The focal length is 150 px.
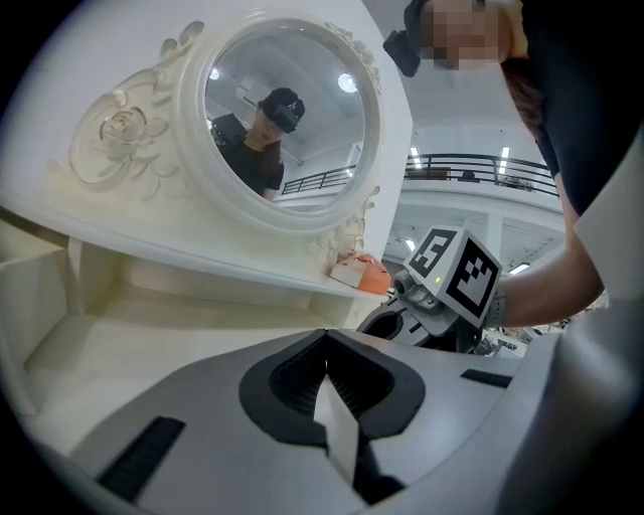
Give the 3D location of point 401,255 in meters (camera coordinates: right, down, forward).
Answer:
(2.241, -0.021, 4.061)

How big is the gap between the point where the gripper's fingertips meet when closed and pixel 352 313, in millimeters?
215

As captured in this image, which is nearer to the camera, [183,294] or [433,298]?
[433,298]

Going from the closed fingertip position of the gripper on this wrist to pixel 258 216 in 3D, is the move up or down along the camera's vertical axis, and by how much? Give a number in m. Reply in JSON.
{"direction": "up", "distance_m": 0.118}

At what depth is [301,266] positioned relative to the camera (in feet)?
1.090

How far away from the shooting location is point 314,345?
0.286 feet

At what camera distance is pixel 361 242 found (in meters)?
0.452

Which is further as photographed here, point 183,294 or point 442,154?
point 442,154

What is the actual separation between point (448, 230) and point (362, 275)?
21.5cm

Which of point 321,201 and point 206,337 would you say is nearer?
point 206,337

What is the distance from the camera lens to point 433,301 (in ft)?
0.380

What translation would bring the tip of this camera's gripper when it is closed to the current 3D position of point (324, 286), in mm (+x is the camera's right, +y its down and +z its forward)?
(-6, -10, 111)

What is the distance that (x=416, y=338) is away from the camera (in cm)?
11.2

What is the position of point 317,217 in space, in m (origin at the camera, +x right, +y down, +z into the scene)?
(-0.013, -0.084, 0.322)

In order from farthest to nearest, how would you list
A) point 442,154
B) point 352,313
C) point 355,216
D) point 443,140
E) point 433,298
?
point 443,140
point 442,154
point 355,216
point 352,313
point 433,298

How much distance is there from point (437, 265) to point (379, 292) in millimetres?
276

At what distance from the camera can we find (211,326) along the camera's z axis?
15.5 cm

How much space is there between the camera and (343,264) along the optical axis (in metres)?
0.368

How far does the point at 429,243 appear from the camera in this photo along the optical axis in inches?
5.55

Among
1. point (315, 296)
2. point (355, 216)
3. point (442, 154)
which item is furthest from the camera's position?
point (442, 154)

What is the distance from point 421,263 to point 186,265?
21.3 centimetres

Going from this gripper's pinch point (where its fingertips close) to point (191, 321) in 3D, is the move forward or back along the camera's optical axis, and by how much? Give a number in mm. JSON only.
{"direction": "forward", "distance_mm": 33}

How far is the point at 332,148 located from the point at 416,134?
4928 millimetres

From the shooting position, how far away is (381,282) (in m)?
0.372

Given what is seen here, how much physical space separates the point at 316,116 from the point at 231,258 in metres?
0.408

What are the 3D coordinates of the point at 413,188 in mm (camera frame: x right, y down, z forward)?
(1642, -1253, 2419)

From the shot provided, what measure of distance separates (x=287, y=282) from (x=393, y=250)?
4.559m
